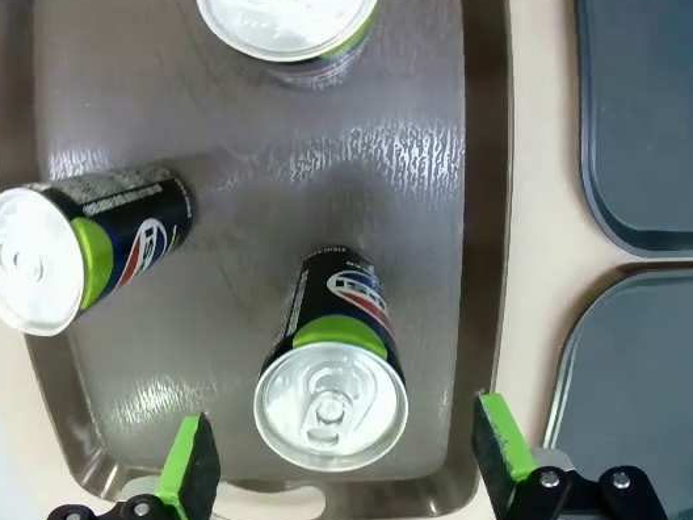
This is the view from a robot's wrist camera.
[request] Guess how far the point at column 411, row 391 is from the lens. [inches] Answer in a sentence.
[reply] That's 11.2 inches.
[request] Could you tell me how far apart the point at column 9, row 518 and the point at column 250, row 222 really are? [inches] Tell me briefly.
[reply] ~16.5 inches
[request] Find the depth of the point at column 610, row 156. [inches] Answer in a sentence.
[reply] It's 9.6 inches away.
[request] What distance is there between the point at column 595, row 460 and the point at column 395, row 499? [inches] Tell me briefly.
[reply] roughly 6.1 inches
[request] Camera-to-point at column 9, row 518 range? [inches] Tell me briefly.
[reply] Looks like 13.7 inches.
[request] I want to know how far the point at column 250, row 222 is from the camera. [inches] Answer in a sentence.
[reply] It's roughly 10.0 inches from the lens.
